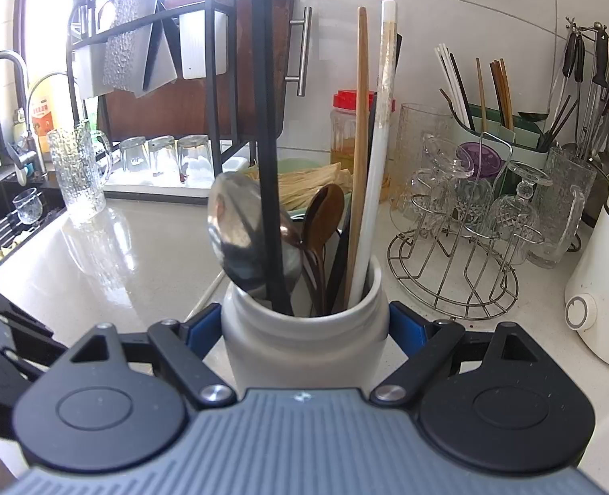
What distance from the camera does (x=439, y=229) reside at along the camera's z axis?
0.330 metres

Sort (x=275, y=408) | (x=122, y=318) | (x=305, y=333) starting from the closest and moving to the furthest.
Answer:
(x=275, y=408) → (x=305, y=333) → (x=122, y=318)

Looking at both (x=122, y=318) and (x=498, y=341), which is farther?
(x=122, y=318)

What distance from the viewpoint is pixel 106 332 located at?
0.235 ft

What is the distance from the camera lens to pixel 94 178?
1.241 ft

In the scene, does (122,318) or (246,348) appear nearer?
(246,348)

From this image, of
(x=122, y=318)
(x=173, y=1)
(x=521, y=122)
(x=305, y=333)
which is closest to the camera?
(x=305, y=333)

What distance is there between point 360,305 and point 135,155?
1.710ft

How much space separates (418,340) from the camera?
9.5 centimetres

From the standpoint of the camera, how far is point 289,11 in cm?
34.3

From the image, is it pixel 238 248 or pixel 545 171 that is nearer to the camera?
pixel 238 248

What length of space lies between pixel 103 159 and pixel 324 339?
1.719 ft

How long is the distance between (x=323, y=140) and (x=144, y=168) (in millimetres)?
337

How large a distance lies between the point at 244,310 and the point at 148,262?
267 millimetres

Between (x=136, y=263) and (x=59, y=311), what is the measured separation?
0.374ft

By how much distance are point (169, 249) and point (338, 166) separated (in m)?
0.223

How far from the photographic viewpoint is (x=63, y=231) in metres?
0.359

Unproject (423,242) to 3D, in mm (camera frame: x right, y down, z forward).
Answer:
(151, -6, 353)

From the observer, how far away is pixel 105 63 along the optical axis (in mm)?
312

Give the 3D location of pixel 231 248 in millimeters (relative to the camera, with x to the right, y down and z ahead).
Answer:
(-24, 0, 94)

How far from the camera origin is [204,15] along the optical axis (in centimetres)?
26.0

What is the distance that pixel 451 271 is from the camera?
0.307m

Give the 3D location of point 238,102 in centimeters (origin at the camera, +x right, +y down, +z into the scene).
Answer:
(-10.1, -22.0, 40.2)
